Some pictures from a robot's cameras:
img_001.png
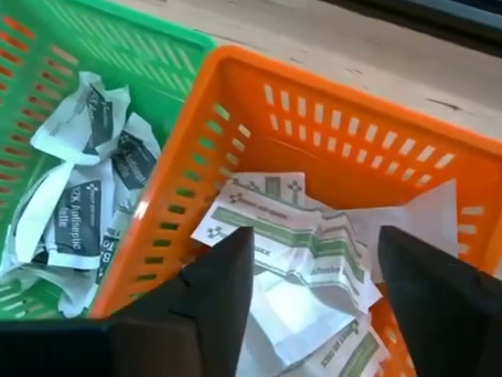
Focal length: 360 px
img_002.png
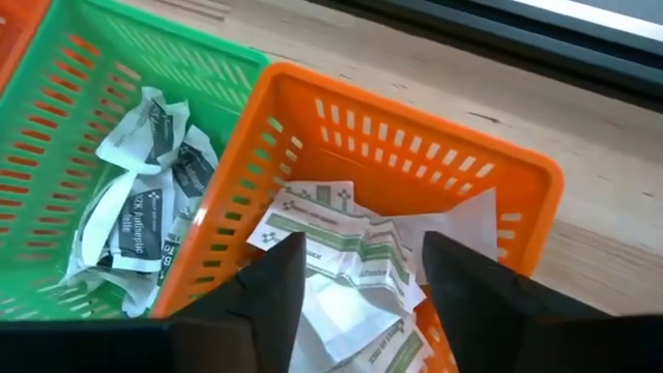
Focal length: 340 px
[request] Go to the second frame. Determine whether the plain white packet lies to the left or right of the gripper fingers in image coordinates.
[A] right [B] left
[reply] B
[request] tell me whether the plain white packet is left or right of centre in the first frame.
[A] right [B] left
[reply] B
